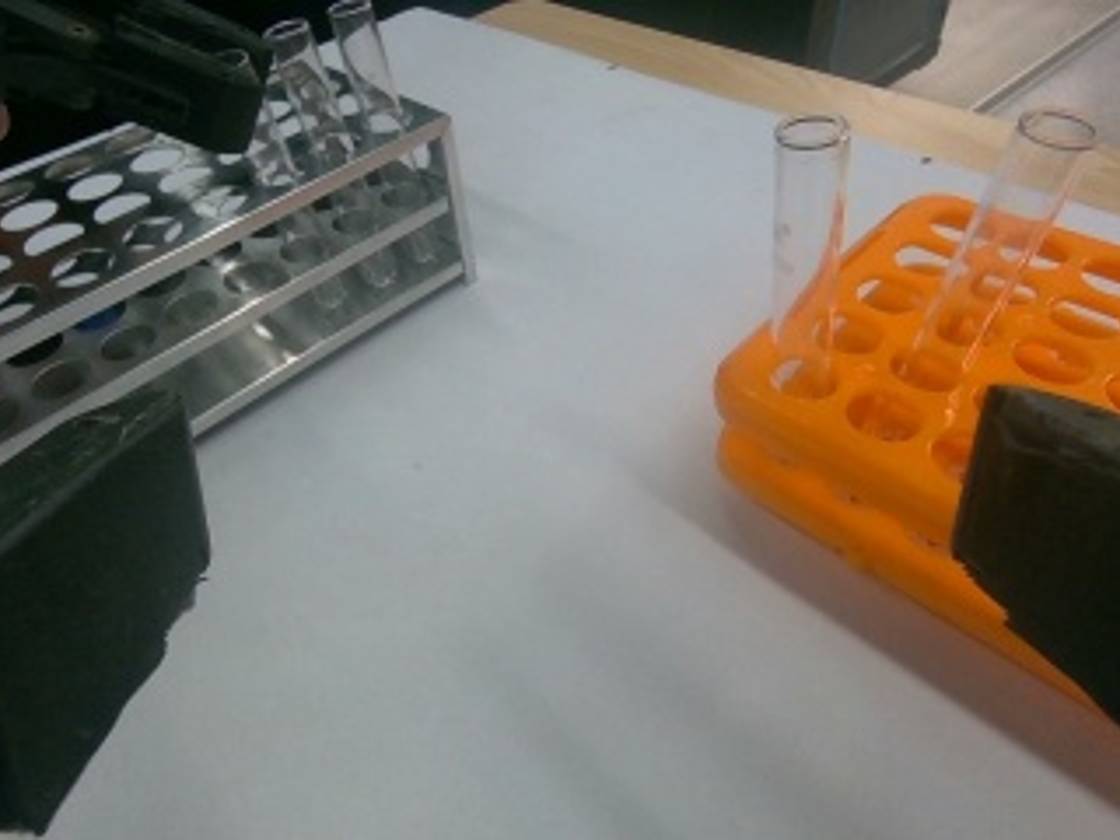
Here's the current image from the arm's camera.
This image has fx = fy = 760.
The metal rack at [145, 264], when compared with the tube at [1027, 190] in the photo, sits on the left.
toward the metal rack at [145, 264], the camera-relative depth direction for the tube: farther
